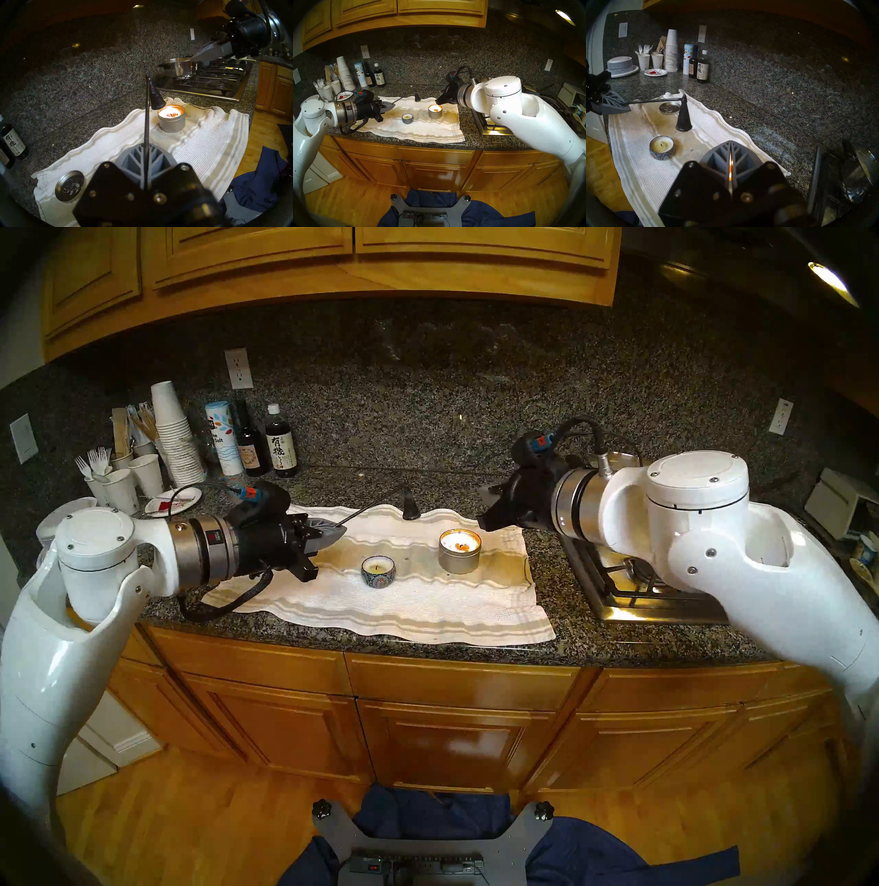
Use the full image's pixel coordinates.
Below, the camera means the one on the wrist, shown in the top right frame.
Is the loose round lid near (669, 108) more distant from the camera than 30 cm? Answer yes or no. yes
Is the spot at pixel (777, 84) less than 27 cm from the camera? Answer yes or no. no
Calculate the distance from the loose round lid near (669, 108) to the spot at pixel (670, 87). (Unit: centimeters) 22.7
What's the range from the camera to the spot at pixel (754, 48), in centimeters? 52.5
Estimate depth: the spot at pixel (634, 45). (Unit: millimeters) 700
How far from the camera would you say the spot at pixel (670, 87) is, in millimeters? 598
